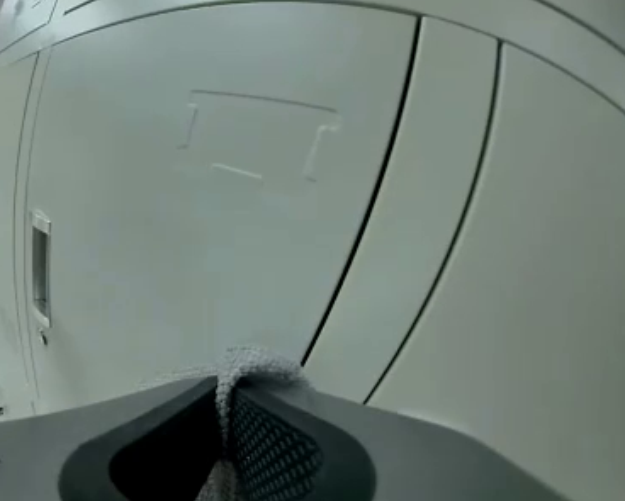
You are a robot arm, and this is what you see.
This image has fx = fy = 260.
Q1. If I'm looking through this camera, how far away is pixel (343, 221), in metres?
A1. Around 0.097 metres.

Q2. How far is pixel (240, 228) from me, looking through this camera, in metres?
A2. Maybe 0.103 metres.

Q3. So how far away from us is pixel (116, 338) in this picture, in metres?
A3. Around 0.128 metres.

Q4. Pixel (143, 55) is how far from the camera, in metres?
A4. Looks like 0.097 metres.

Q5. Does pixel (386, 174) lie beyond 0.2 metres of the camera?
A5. no

